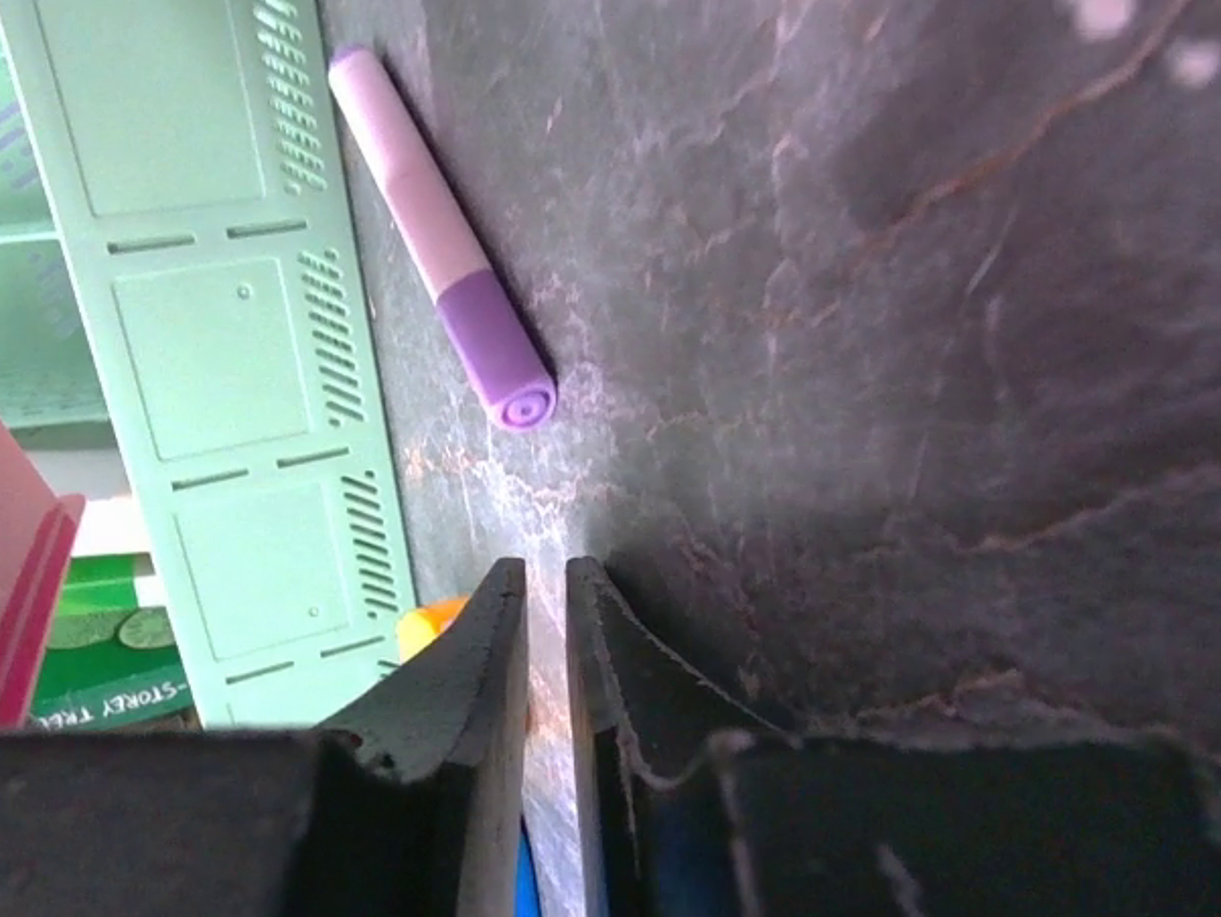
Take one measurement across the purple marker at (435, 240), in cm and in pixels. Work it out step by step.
Actual size ≈ 1.2 cm
Edges: (411, 253), (468, 223)
Size in the image = √((468 - 411)² + (253 - 223)²) = 64 px
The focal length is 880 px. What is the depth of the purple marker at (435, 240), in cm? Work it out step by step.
Distance from the camera = focal length · actual size / size in the image = 880 · 1.2 / 64 = 16.5 cm
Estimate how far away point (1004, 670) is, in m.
0.069
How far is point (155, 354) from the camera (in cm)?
28.3
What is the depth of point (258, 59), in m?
0.268
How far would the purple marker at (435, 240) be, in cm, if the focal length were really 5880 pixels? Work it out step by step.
Distance from the camera = focal length · actual size / size in the image = 5880 · 1.2 / 64 = 110.2 cm
